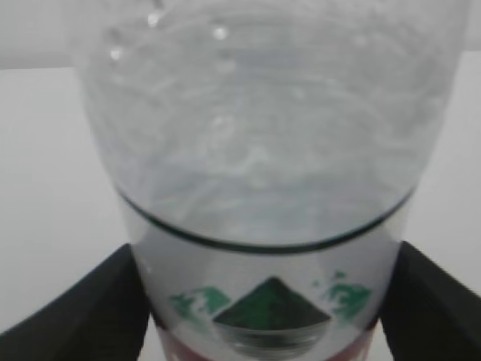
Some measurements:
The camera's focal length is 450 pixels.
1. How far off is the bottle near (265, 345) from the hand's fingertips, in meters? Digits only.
0.038
